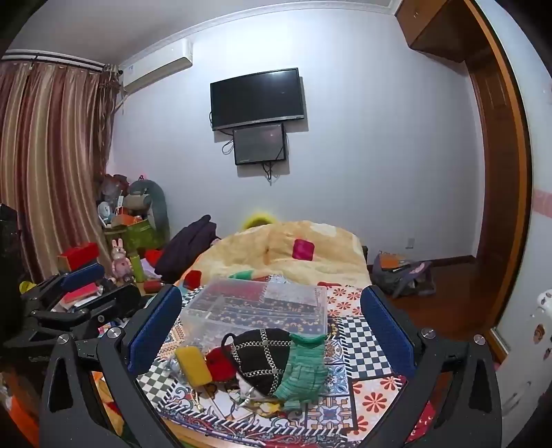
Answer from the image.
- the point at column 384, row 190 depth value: 1.46 meters.
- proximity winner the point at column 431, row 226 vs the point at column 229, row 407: The point at column 229, row 407.
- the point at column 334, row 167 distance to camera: 1.49 meters.
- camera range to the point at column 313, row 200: 1.59 meters.
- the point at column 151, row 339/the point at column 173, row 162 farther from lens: The point at column 173, row 162.
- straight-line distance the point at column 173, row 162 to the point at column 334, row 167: 1.36 meters.
